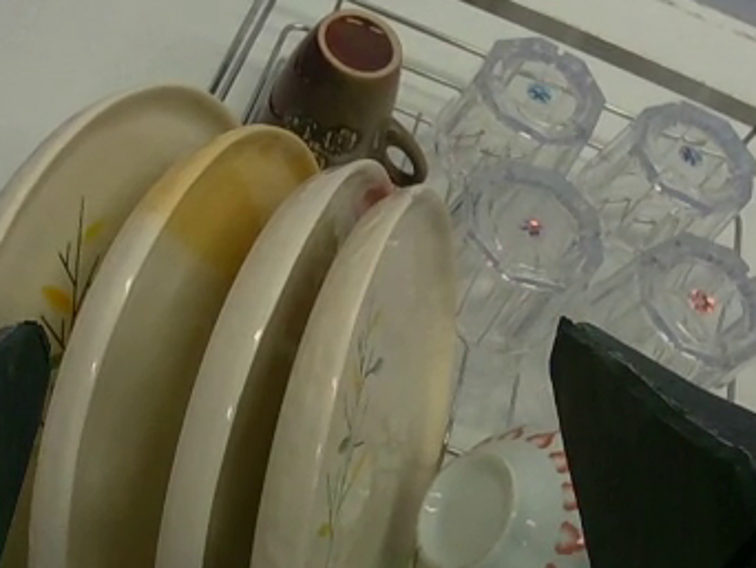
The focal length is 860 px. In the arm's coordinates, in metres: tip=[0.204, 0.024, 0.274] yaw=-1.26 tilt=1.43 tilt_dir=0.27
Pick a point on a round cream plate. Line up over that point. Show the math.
Round cream plate: pixel (224, 447)
Where the gripper would land: (231, 502)
Gap right in the picture: about -0.004 m
Gap up in the picture: about 0.011 m
Picture right, in the arm's axes = (cos(yaw), sin(yaw)) = (cos(-1.26), sin(-1.26)) = (0.306, -0.952)
Picture up, in the arm's axes = (-sin(yaw), cos(yaw)) = (0.952, 0.306)
Move = gap right * picture right + gap up * picture up = -0.004 * (0.306, -0.952) + 0.011 * (0.952, 0.306) = (0.009, 0.007) m
Goal = tip + move = (0.204, 0.024) + (0.009, 0.007) = (0.213, 0.031) m
Distance to move = sqrt(0.009^2 + 0.007^2) = 0.011 m
Already lined up (within 0.02 m)? 0.011 < 0.02, so yes
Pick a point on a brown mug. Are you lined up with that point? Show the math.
Brown mug: pixel (332, 93)
Where the gripper would land: (231, 502)
Gap right in the picture: about 0.045 m
Gap up in the picture: about 0.216 m
Picture right, in the arm's axes = (cos(yaw), sin(yaw)) = (cos(-1.26), sin(-1.26)) = (0.306, -0.952)
Picture up, in the arm's axes = (-sin(yaw), cos(yaw)) = (0.952, 0.306)
Move = gap right * picture right + gap up * picture up = 0.045 * (0.306, -0.952) + 0.216 * (0.952, 0.306) = (0.219, 0.023) m
Goal = tip + move = (0.204, 0.024) + (0.219, 0.023) = (0.423, 0.047) m
Distance to move = sqrt(0.219^2 + 0.023^2) = 0.220 m
Lined up (within 0.02 m)? 0.220 >= 0.02, so no
